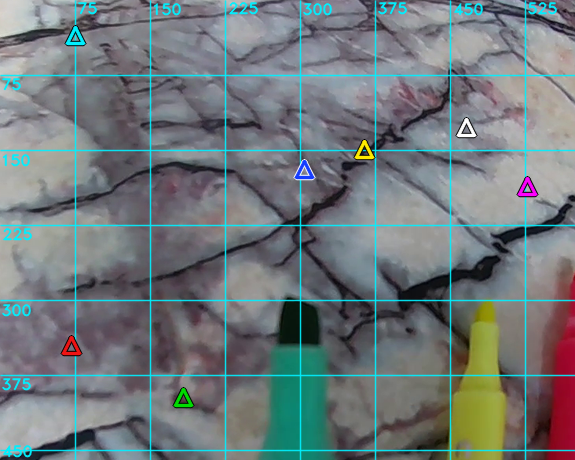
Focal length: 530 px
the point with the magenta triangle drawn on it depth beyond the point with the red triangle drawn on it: 3.1cm
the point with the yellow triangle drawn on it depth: 16.6cm
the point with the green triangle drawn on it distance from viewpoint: 13.1cm
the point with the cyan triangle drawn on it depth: 18.1cm
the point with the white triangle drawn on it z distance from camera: 17.3cm
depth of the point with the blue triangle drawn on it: 16.1cm
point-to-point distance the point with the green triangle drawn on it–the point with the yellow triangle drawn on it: 9.2cm
